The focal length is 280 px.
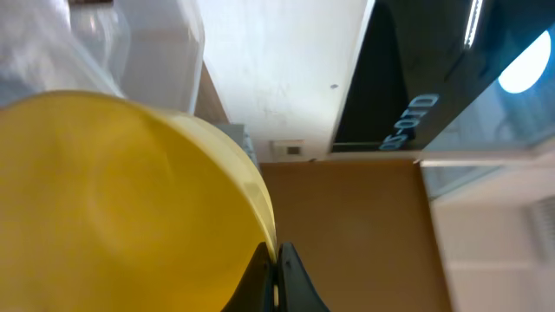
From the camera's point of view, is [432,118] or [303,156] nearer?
[432,118]

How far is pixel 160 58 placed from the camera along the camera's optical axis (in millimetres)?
314

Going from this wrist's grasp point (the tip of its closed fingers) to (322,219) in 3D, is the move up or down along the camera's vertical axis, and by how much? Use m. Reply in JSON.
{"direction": "down", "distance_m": 0.215}

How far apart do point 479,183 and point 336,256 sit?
29.40 inches

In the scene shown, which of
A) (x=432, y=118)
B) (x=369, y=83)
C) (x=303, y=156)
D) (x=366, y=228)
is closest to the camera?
(x=369, y=83)

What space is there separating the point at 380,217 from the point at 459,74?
0.597 m

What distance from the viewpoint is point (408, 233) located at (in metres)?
1.112

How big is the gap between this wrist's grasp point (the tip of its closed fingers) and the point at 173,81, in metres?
0.260

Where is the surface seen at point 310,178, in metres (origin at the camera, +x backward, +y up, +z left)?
(-1.182, -0.094, -0.137)

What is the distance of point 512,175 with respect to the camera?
1.156 meters

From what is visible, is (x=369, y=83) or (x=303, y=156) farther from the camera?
(x=303, y=156)

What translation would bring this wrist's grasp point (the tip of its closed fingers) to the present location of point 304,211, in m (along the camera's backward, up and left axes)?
(-1.025, -0.183, -0.107)

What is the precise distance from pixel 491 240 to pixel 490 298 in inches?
10.69

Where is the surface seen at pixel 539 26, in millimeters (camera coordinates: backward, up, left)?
(-636, 296, -595)

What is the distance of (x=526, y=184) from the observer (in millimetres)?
1226

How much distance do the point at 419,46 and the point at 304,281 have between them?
2.487 feet

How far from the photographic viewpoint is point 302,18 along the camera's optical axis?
57.5 centimetres

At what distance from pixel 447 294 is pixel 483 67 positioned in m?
0.808

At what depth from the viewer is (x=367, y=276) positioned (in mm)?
1042

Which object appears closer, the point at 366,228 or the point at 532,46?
the point at 532,46

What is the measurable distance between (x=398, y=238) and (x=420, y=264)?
0.120 meters

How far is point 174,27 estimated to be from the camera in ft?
1.057

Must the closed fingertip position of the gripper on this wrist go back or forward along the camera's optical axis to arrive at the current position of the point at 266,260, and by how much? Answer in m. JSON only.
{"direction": "back", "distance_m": 0.018}

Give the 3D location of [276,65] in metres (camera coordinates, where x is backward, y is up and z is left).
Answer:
(-0.700, 0.227, 0.005)

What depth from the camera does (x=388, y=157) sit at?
1.216 m

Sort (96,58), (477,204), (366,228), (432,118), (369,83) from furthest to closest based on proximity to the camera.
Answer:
1. (477,204)
2. (366,228)
3. (432,118)
4. (369,83)
5. (96,58)

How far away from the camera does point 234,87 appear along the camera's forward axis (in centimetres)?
77.8
